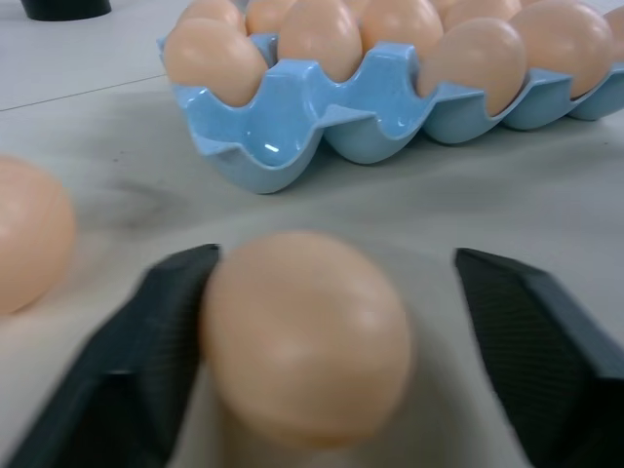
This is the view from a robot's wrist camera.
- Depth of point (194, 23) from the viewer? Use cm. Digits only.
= 15.7
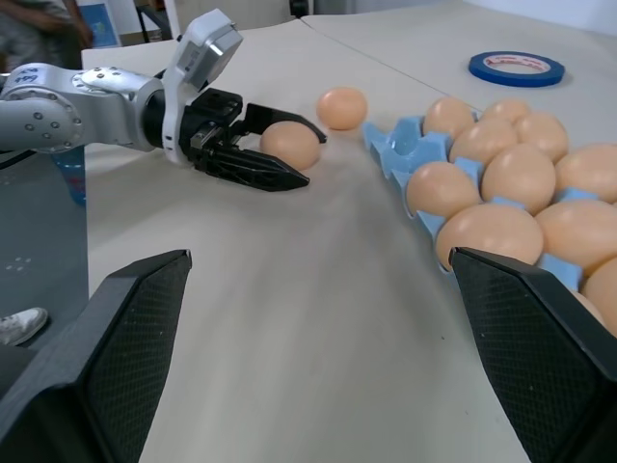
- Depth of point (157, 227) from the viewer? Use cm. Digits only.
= 27.9
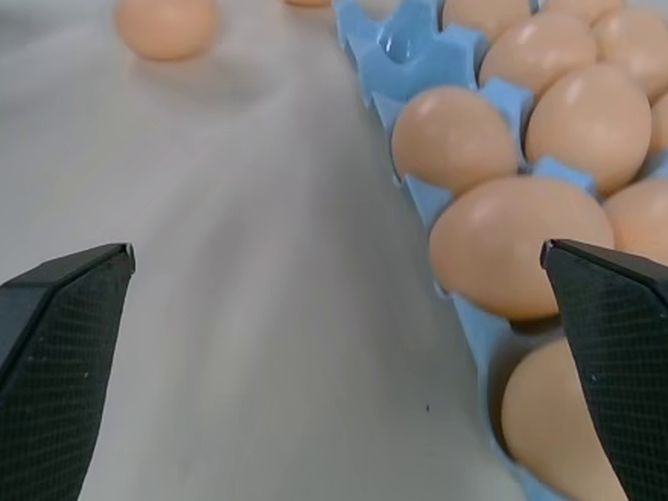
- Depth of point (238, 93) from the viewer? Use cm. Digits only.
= 27.7
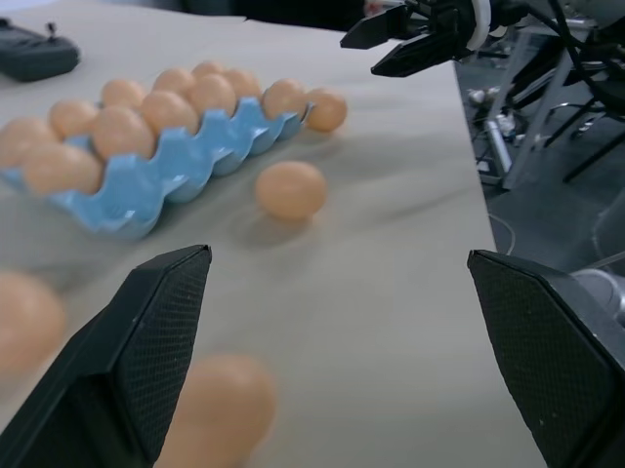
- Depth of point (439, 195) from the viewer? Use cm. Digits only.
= 30.6
